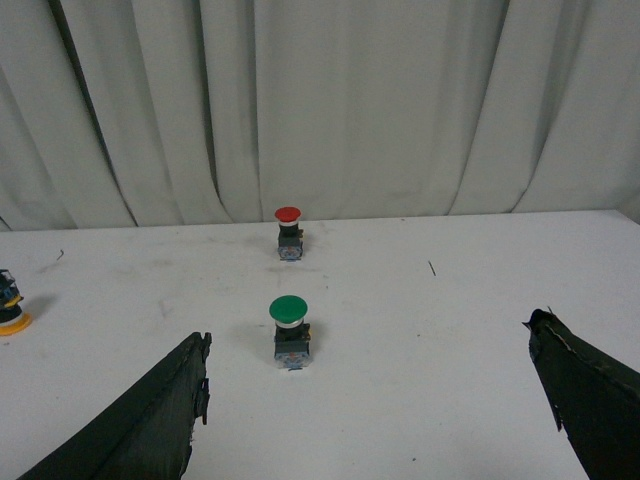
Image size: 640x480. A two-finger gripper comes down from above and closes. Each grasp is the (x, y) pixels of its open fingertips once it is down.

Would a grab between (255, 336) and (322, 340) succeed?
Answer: Yes

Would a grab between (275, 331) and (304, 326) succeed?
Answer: No

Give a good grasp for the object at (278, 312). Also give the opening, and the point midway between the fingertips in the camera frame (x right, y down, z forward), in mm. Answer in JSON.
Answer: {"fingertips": [[261, 332], [318, 326]], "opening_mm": 60, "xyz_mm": [-32, 90, 421]}

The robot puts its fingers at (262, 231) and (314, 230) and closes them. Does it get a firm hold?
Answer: Yes

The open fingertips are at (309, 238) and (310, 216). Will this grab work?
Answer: No

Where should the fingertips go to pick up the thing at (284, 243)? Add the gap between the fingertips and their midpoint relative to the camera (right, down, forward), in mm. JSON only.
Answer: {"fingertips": [[269, 232], [308, 229]], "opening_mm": 58, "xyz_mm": [-48, -21, 600]}

